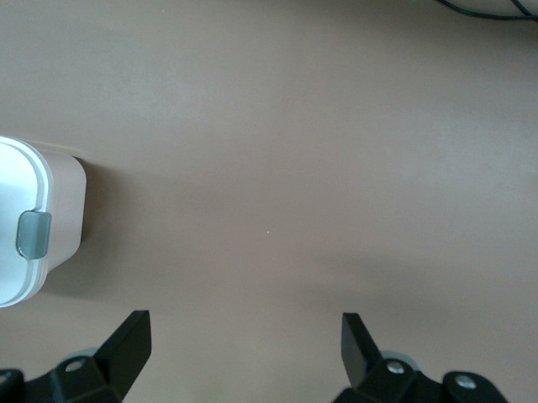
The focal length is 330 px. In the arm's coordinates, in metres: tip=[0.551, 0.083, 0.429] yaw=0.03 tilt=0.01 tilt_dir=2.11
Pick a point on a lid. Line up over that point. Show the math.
Lid: pixel (25, 174)
Where the gripper would land: (263, 210)
Offset right in the picture ≈ -0.314 m
Offset up in the picture ≈ 0.072 m
Picture right, in the arm's axes = (cos(yaw), sin(yaw)) = (cos(0.03), sin(0.03)) = (1.000, 0.030)
Picture up, in the arm's axes = (-sin(yaw), cos(yaw)) = (-0.030, 1.000)
Move = offset right * picture right + offset up * picture up = -0.314 * (1.000, 0.030) + 0.072 * (-0.030, 1.000) = (-0.316, 0.063) m
Target = tip + move = (0.551, 0.083) + (-0.316, 0.063) = (0.235, 0.146) m
Length of the move = sqrt((-0.316)^2 + 0.063^2) = 0.322 m
Lined up before moving (within 0.02 m)? 0.322 >= 0.02, so no
